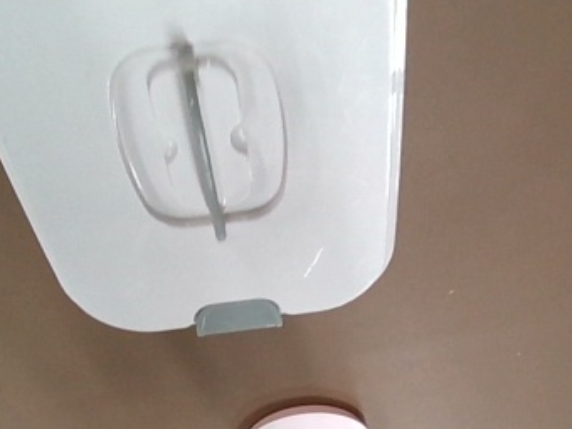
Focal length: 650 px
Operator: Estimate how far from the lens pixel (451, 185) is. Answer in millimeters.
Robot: About 625 millimeters
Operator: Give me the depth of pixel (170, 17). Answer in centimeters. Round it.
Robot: About 34 centimeters
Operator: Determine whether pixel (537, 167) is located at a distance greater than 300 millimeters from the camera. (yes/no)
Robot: Yes
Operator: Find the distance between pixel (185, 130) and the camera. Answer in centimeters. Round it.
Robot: About 39 centimeters
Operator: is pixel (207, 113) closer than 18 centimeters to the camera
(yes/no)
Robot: No
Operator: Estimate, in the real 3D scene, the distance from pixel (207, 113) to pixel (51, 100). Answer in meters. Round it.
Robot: About 0.08 meters
